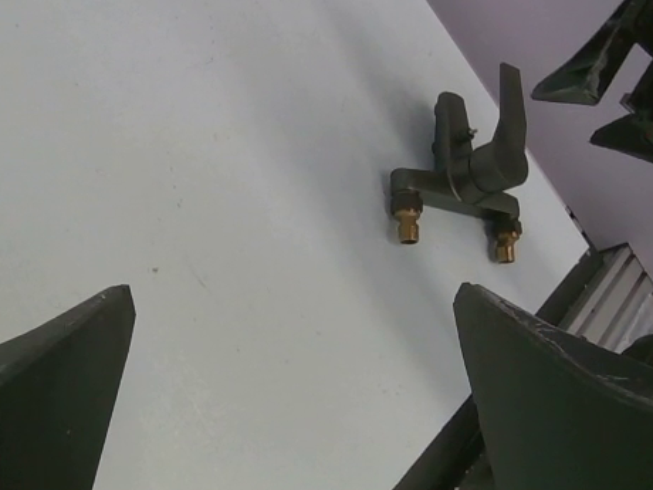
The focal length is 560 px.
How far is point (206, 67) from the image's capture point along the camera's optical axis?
0.495m

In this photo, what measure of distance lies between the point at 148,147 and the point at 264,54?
6.81 inches

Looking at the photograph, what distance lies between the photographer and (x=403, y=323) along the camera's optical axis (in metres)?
0.522

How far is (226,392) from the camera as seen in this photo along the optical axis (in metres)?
0.405

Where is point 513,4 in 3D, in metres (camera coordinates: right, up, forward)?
(0.249, 0.321, 0.736)

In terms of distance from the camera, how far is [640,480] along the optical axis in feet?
0.234

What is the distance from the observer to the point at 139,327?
38.5 centimetres

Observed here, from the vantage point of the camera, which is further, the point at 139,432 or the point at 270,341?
the point at 270,341

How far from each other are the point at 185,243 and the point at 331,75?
263 millimetres

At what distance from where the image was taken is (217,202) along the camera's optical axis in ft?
1.491

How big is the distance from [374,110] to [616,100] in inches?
13.30

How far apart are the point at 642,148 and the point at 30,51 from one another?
1.659 feet

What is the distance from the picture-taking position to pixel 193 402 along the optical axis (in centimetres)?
39.0

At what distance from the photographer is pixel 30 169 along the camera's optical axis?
378 millimetres

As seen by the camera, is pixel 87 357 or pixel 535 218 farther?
pixel 535 218

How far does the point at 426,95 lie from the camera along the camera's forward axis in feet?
2.176

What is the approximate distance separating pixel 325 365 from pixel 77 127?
0.271 m

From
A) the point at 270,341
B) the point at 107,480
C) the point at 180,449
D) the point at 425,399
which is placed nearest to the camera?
the point at 107,480

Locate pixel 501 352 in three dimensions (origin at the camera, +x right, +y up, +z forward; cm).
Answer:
(3.6, -2.2, 11.6)

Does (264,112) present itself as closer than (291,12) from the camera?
Yes

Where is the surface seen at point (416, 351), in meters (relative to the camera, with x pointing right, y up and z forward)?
(0.082, -0.097, 0.519)

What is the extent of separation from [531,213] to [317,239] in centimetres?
33.4

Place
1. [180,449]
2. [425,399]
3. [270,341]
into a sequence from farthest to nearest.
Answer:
[425,399]
[270,341]
[180,449]
